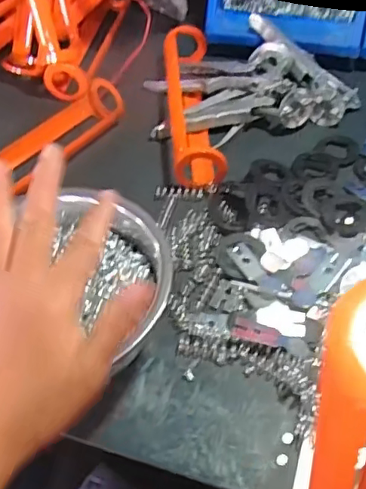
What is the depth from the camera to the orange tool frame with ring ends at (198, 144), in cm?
62.7
